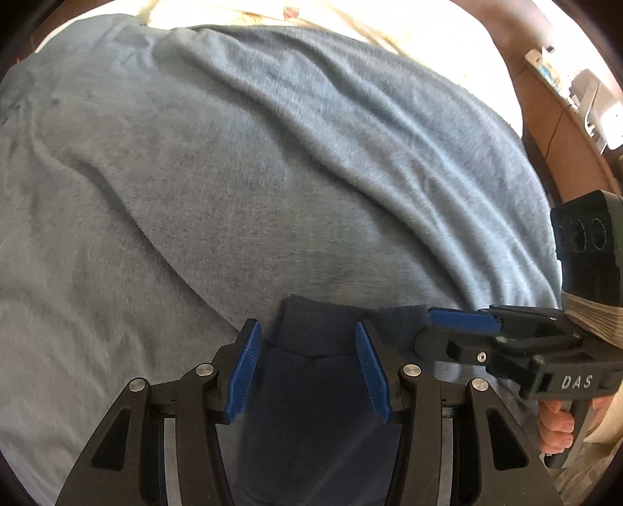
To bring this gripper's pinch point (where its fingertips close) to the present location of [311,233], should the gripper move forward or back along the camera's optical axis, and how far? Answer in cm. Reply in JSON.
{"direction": "forward", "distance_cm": 2.7}

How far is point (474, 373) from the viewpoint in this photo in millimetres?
155

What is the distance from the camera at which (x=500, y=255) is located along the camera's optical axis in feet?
0.616

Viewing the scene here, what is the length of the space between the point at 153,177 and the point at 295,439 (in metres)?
0.196

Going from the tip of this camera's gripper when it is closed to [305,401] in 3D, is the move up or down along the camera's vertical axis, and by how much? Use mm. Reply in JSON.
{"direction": "down", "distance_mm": 51}

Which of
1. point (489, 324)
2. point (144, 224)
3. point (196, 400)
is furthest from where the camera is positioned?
point (144, 224)

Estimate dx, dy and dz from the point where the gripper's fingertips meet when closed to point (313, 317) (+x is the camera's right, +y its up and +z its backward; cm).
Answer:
(0.4, 0.2, -1.2)

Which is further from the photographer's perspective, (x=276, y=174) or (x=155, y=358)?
(x=276, y=174)

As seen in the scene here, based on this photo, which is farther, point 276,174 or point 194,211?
point 276,174

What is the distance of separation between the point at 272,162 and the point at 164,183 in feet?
0.253

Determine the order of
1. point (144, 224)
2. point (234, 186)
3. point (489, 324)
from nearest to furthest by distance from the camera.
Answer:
1. point (489, 324)
2. point (144, 224)
3. point (234, 186)

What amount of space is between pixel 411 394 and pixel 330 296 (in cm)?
9.1

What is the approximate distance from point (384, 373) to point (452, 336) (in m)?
0.055

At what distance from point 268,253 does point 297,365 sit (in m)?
0.073

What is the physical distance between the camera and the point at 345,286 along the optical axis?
0.513 ft

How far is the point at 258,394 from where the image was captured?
0.131 m

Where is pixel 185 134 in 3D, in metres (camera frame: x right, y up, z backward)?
(-0.092, 0.097, -0.144)

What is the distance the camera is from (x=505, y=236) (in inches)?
7.81

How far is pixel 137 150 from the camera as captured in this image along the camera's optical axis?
129 mm

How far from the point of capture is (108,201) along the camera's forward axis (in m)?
0.117

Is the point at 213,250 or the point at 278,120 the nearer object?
the point at 213,250

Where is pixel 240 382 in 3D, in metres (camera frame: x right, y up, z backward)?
(-0.025, -0.044, -0.078)

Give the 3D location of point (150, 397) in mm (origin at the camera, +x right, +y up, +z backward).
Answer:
(-55, -47, -61)

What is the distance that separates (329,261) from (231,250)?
63 mm

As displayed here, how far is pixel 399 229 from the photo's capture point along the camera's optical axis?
0.564 ft

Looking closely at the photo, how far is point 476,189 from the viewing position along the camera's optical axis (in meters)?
0.203

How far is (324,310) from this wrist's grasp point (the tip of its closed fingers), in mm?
18
